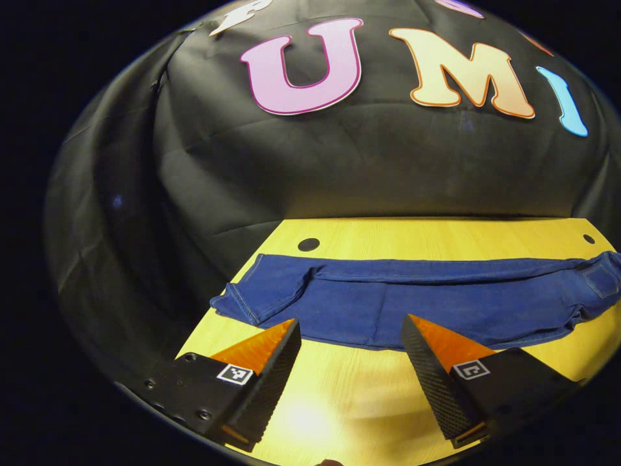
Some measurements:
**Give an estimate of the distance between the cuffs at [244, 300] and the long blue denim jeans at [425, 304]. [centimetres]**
My estimate is 32.7 centimetres.

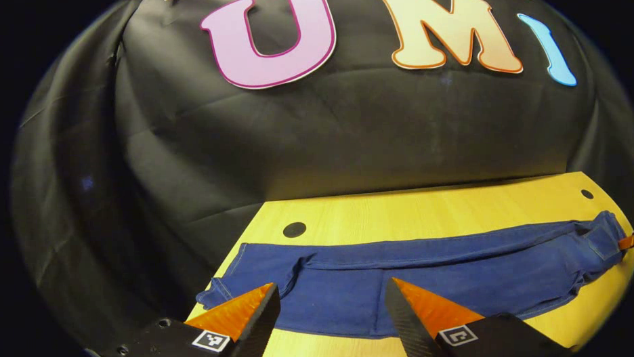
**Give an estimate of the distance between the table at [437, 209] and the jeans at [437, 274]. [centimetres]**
My estimate is 18.6 centimetres.

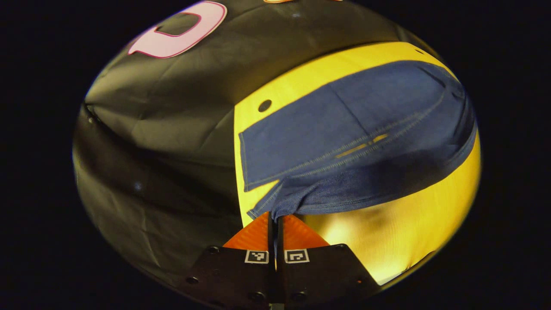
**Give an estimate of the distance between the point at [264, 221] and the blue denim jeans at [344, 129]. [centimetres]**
My estimate is 16.4 centimetres.

